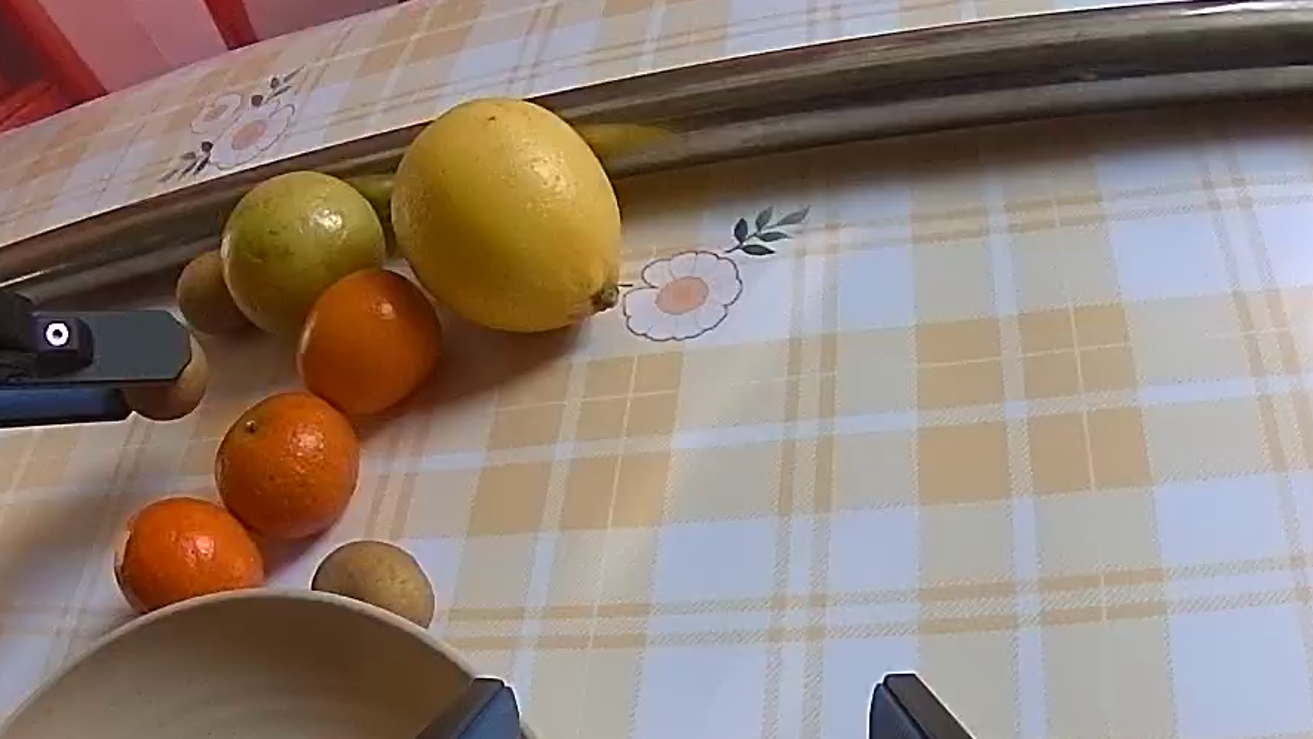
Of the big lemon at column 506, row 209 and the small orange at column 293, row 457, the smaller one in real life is the small orange.
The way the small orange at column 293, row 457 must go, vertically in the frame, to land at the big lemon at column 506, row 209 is up.
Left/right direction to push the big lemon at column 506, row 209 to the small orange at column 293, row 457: left.
